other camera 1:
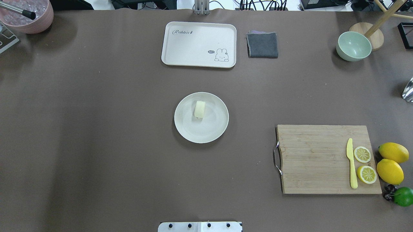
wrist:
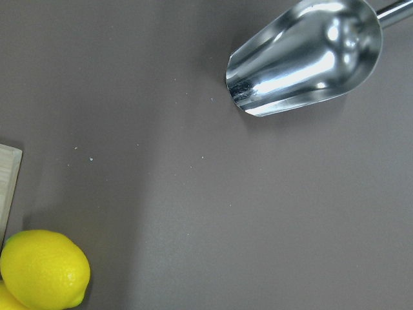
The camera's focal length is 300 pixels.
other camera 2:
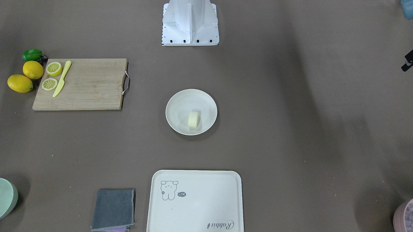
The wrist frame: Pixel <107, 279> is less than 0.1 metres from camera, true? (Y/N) N
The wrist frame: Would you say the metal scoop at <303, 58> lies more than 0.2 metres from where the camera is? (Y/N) Y
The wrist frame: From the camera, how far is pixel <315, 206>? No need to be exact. 0.34 metres
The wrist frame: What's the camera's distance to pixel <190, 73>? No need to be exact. 0.32 metres
